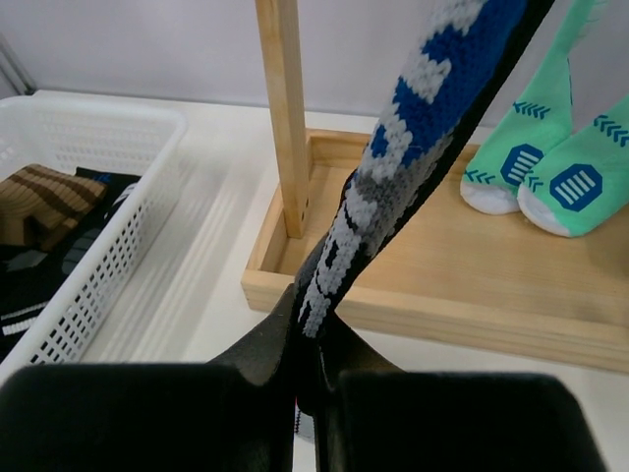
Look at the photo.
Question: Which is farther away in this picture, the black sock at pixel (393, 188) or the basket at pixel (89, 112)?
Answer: The basket is the more distant one.

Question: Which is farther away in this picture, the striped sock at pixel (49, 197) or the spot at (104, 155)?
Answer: The spot at (104, 155) is the more distant one.

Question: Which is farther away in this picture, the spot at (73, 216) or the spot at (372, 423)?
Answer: The spot at (73, 216) is the more distant one.

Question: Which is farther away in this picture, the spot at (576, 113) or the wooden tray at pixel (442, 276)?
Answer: The spot at (576, 113) is the more distant one.

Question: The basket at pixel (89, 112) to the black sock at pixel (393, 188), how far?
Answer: Just about 49.7 cm.

